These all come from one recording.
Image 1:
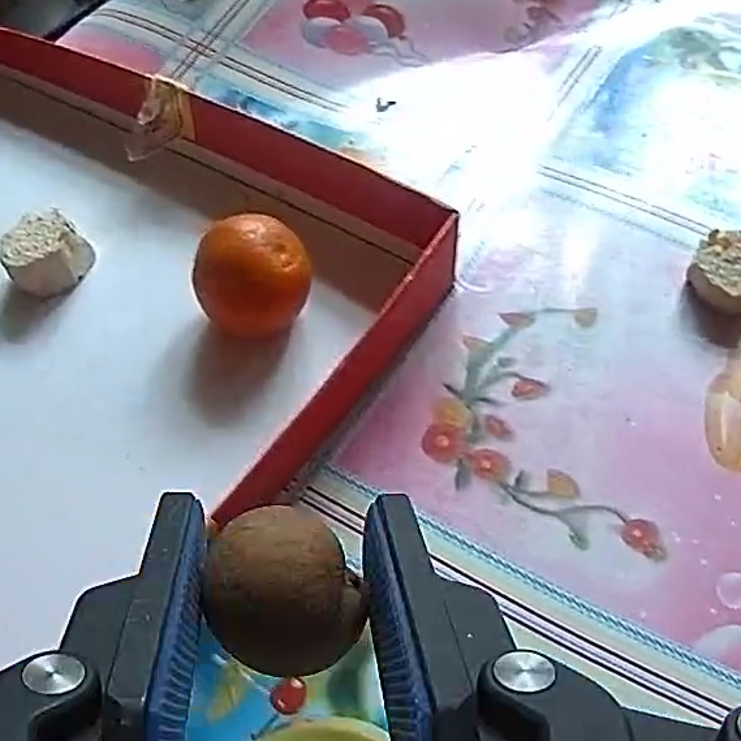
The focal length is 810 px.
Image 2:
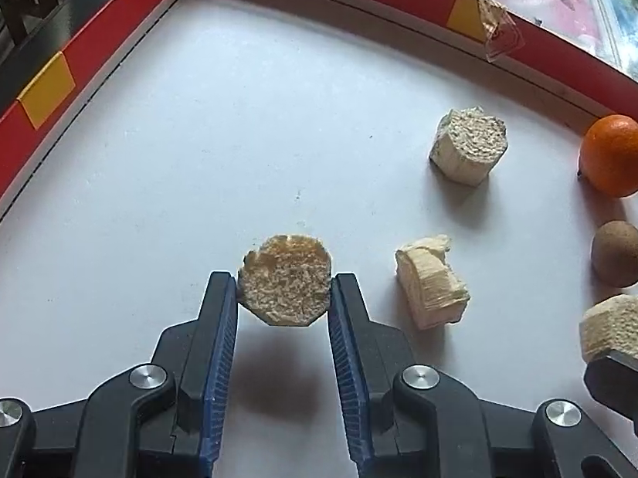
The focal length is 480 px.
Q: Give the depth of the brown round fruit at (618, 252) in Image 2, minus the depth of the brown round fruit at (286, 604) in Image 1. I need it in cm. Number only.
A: 3.8
